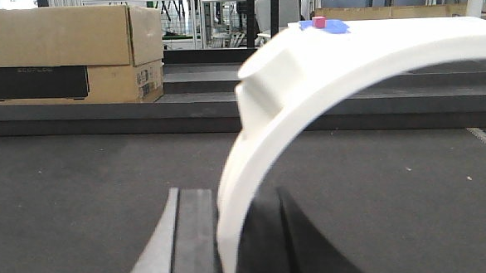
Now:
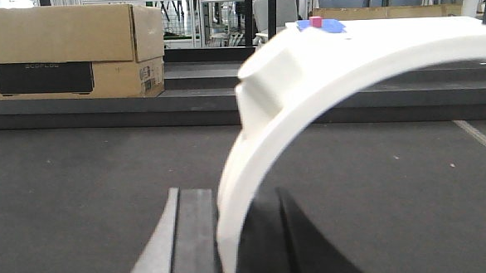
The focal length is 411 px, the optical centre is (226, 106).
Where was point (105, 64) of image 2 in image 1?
[101, 68]
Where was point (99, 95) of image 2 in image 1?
[94, 100]
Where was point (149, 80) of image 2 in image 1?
[147, 85]
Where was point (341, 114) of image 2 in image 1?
[348, 120]
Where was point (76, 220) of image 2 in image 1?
[67, 237]
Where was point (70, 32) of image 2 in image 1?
[64, 35]
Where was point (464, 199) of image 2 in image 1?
[482, 216]
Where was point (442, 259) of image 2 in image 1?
out of view
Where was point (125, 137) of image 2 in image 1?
[122, 144]
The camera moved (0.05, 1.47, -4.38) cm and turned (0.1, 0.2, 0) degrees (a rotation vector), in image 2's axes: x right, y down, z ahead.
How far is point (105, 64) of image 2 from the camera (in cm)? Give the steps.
Match in image 1: (101, 68)
Lens distortion: small
With the camera's turn undone = (101, 68) rotated by (-0.1, -0.2, 0) degrees = (99, 69)
Shift in x = 99 - 105 = -6 px, too small to triangulate
Depth: about 96.4 cm
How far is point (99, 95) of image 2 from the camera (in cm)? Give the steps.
Match in image 1: (94, 100)
Lens distortion: small
With the camera's turn undone = (94, 100) rotated by (-0.1, -0.2, 0) degrees = (92, 101)
Shift in x = 92 - 99 = -7 px, too small to triangulate
Depth: about 98.7 cm
